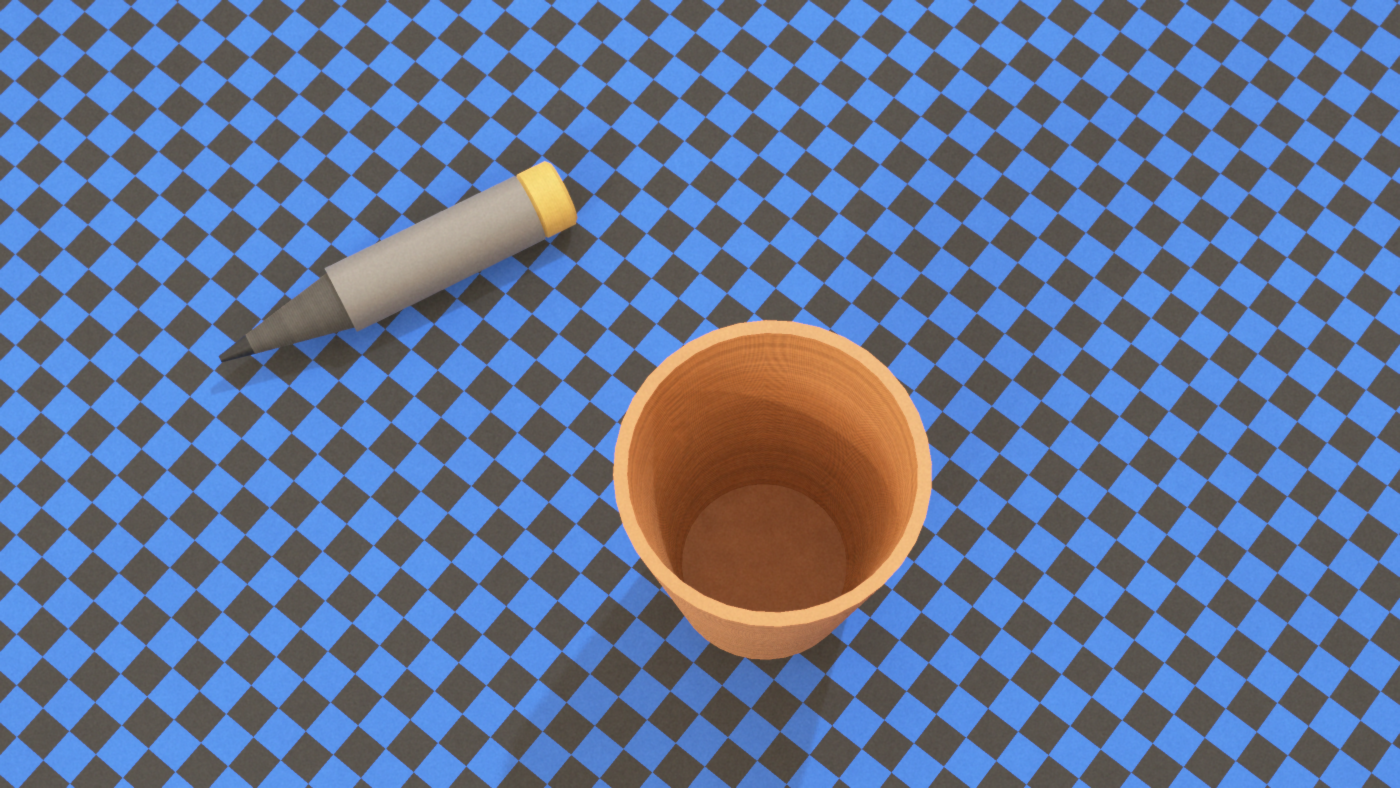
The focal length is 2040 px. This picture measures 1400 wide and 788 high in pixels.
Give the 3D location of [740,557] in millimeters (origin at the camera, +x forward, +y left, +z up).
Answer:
(520, -10, -42)

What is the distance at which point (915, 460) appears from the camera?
0.440m

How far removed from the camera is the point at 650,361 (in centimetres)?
54.1

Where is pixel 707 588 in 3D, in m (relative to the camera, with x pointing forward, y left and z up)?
(0.517, -0.002, -0.049)

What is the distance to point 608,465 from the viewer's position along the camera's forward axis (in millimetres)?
532

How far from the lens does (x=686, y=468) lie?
493 mm

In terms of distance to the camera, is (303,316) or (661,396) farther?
(303,316)

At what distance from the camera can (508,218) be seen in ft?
1.754

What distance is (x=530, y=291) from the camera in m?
0.547

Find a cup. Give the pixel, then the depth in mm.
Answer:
(771, 482), 524 mm

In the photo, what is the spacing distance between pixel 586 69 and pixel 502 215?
5.9cm

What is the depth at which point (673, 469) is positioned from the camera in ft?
1.589

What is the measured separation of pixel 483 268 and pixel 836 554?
0.120m

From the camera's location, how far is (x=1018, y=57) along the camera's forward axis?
568mm

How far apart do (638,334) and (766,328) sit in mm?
100

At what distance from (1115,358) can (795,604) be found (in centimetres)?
10.9

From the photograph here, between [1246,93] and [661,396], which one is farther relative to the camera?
[1246,93]

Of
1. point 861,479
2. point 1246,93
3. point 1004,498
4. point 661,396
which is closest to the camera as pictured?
point 661,396
